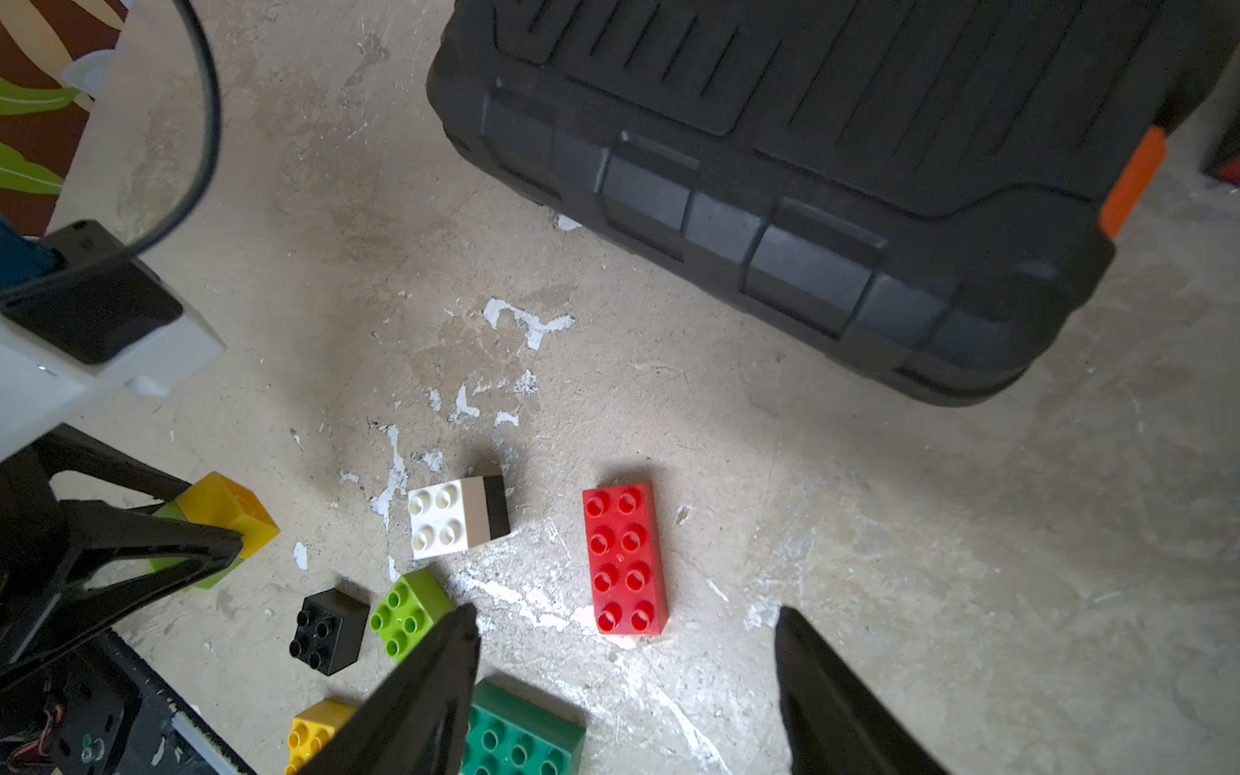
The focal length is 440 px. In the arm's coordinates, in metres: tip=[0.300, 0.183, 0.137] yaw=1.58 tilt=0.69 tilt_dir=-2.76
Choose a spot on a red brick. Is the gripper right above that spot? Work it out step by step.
Red brick: pixel (624, 557)
Where the gripper would land: (695, 542)
Error right in the picture ≈ -0.031 m
Error up in the picture ≈ -0.006 m
Picture right, in the arm's axes = (cos(yaw), sin(yaw)) = (cos(1.58), sin(1.58)) = (-0.009, 1.000)
Picture up, in the arm's axes = (-sin(yaw), cos(yaw)) = (-1.000, -0.009)
Move = error right × picture right + error up × picture up = -0.031 × (-0.009, 1.000) + (-0.006) × (-1.000, -0.009) = (0.006, -0.031) m
Goal = tip + move = (0.300, 0.183) + (0.006, -0.031) = (0.306, 0.152) m
Length of the move = √(0.006² + (-0.031)²) = 0.032 m
Lined up (within 0.02 m)? 0.032 ≥ 0.02, so no
